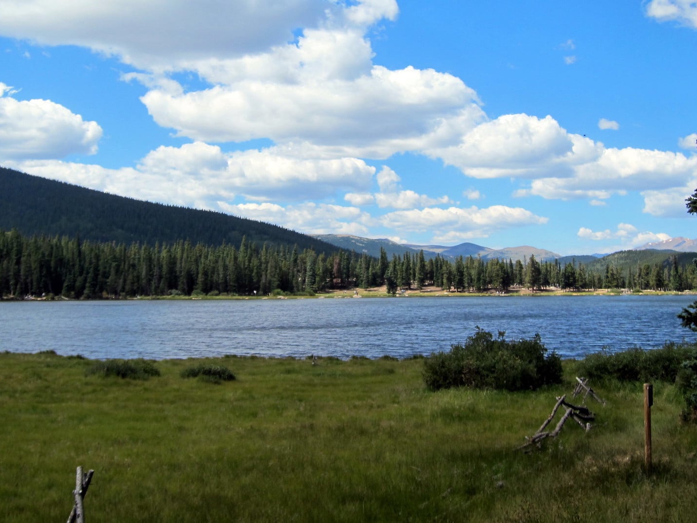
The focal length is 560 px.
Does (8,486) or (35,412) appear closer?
(8,486)

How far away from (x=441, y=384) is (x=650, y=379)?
8977 mm

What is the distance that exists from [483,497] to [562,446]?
465 centimetres

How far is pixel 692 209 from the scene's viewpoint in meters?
14.2

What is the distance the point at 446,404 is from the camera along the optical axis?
70.1ft

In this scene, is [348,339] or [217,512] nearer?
[217,512]

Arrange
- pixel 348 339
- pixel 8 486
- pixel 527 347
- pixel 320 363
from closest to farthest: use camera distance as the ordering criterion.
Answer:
pixel 8 486 → pixel 527 347 → pixel 320 363 → pixel 348 339

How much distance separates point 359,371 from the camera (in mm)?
37056

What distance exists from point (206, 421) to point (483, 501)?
470 inches

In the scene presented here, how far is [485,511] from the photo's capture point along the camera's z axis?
9.90 meters

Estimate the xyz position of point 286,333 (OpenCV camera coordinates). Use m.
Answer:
(-8.57, 10.00, 78.24)

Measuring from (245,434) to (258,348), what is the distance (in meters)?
44.2

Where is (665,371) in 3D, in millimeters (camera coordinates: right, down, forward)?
(13830, 4783, 24265)

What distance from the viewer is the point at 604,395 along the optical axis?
71.6 ft

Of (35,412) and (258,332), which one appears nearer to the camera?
(35,412)

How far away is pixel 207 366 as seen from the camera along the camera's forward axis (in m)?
33.6

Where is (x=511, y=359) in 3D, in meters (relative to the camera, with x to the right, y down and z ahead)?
(7.10, 4.28, 24.42)

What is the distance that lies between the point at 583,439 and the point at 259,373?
82.6ft

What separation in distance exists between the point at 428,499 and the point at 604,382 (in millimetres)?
16699

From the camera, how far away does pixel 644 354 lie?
25.5 meters

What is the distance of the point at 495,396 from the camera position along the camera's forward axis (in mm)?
22723

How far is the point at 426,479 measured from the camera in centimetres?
1197

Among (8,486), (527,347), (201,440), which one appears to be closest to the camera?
(8,486)
